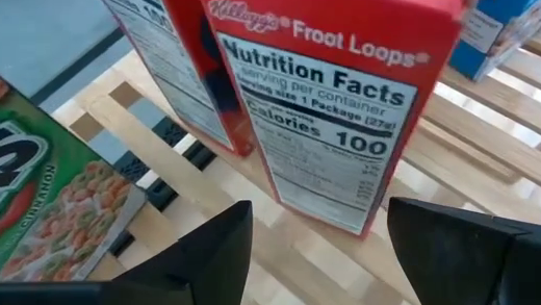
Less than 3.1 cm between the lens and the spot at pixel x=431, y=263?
no
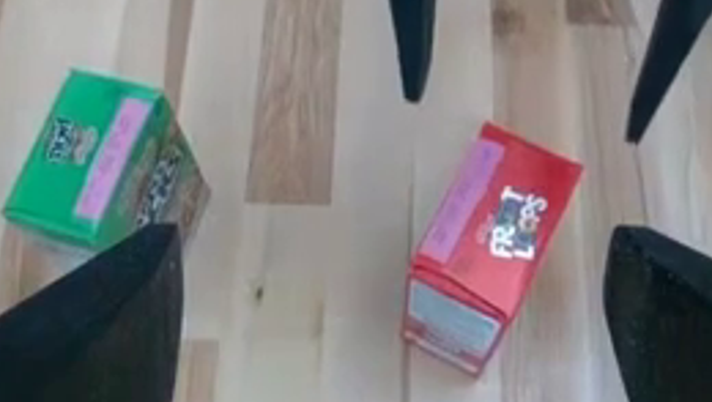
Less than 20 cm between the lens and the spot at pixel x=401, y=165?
no
